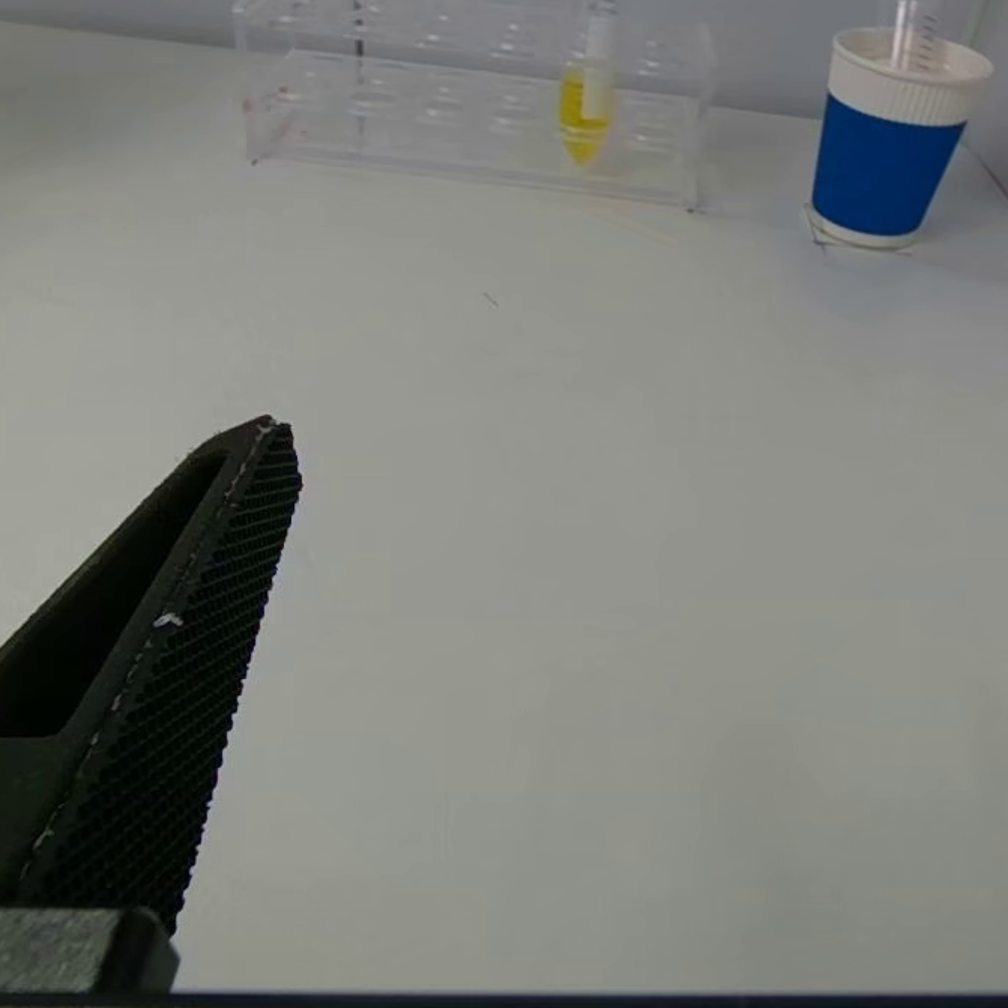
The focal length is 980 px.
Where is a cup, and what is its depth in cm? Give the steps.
Pixel: (900, 108)
Endpoints: (872, 247), (910, 70)
Size in pixels = √((910 - 872)² + (247 - 70)²) = 181 px
Physical size ≈ 8.9 cm
Distance from the camera = focal length · physical size / size in pixels = 980 · 8.9 / 181 = 48.2 cm
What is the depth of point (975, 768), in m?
0.261
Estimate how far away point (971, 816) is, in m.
0.248
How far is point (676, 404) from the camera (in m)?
0.378
